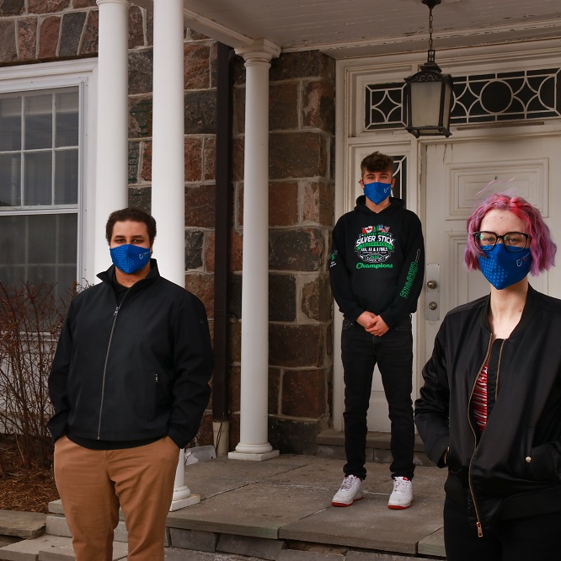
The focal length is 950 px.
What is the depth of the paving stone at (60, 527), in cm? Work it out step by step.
Edges: (45, 531), (71, 531)
True span ≈ 14.2 cm
Span in pixels = 71 - 45 = 26 px
Depth = focal length × true span / span in pixels = 950 × 14.2 / 26 = 518.8 cm
